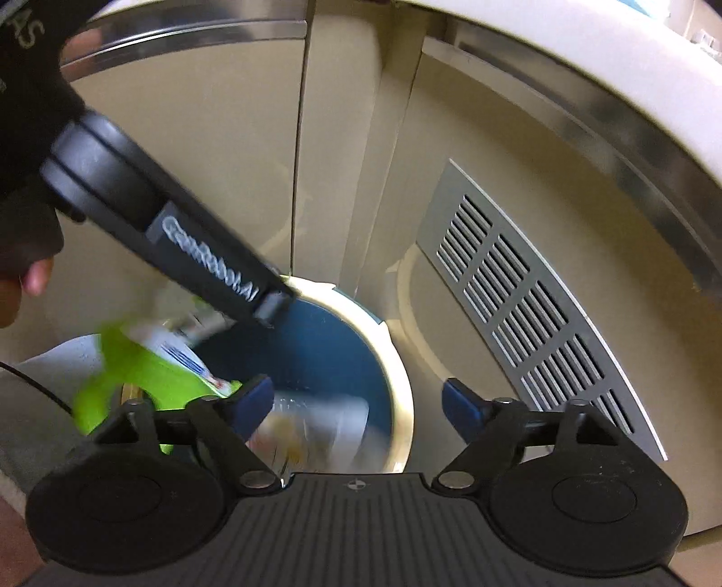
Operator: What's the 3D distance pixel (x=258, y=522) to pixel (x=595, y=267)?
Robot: The distance is about 17.1 cm.
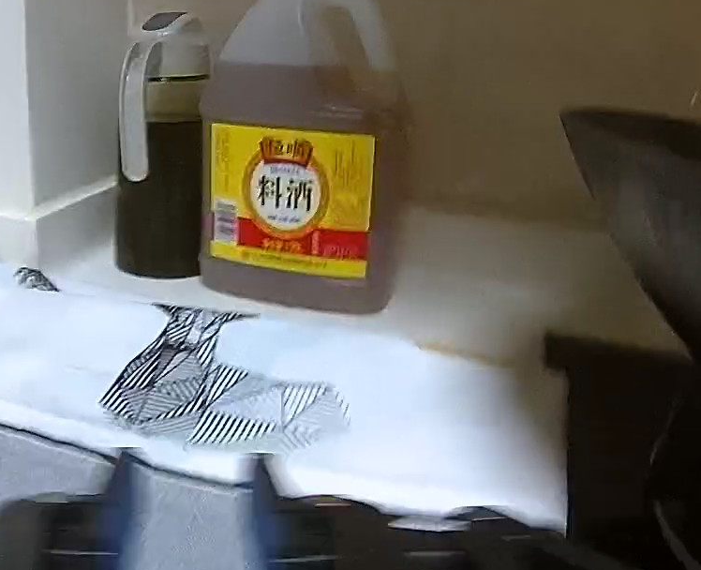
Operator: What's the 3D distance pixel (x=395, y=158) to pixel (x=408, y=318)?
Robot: The distance is about 11.0 cm.
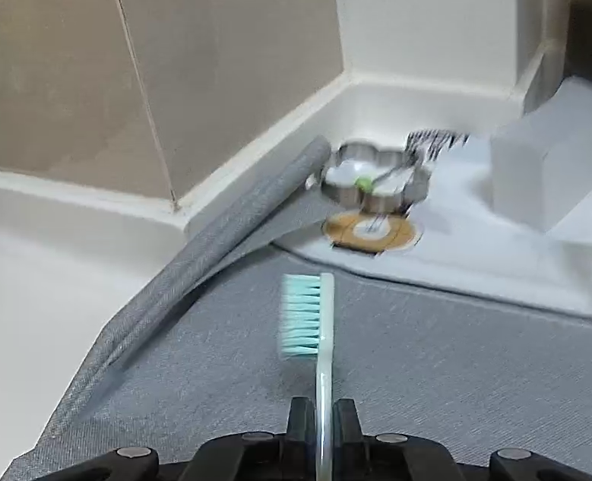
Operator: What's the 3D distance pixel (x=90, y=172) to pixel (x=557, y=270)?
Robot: The distance is about 30.2 cm.
